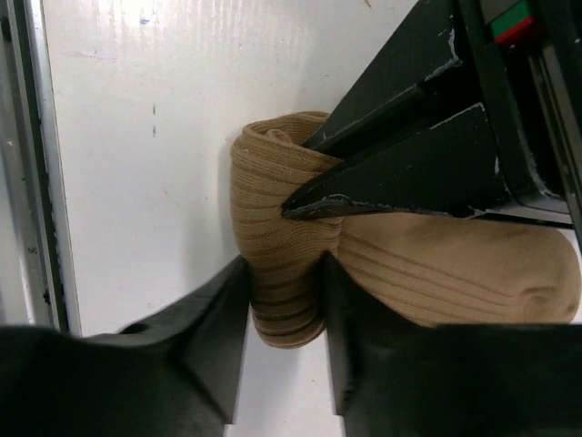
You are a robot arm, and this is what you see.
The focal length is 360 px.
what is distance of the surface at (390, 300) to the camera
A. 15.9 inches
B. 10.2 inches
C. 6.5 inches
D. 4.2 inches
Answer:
C
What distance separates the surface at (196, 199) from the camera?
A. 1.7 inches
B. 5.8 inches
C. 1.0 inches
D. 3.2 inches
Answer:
B
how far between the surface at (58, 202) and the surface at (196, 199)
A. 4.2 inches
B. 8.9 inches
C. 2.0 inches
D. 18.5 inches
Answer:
C
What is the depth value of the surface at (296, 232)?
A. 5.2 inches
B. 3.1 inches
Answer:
A
